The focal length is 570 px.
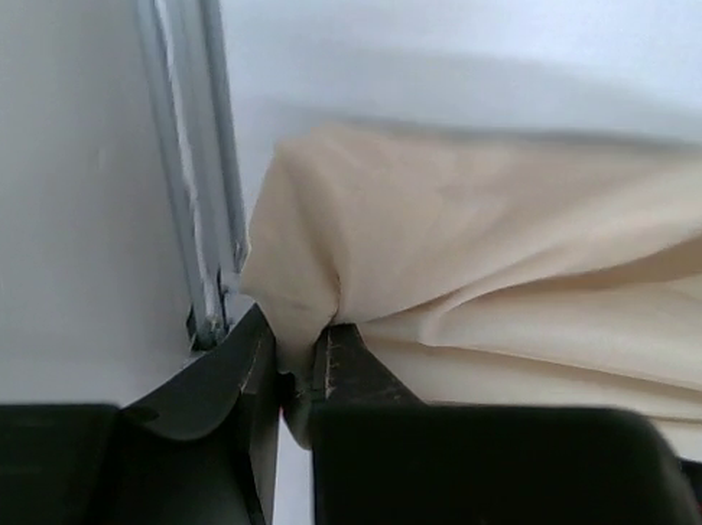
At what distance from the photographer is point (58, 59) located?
26.9 centimetres

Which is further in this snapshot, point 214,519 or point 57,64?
point 57,64

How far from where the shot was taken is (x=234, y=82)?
0.905ft

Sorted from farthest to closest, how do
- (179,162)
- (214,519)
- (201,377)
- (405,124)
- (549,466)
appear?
1. (179,162)
2. (405,124)
3. (201,377)
4. (214,519)
5. (549,466)

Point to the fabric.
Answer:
[493,258]

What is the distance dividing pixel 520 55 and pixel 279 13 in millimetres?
110

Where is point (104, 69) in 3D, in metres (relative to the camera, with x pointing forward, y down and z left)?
(0.286, -0.101, 0.129)

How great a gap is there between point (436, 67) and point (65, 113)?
189mm

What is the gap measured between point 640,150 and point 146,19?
0.861ft

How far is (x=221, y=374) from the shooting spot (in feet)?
0.302

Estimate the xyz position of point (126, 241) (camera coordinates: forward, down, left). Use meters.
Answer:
(0.336, -0.013, 0.136)

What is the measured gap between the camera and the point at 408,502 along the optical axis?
32mm

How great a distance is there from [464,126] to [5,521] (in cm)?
26.9

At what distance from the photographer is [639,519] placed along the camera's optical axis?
0.102 ft

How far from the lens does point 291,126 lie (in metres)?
0.287

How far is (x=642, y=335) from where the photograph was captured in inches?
11.87

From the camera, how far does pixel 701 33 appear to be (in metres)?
0.238

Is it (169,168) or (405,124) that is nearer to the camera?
(405,124)
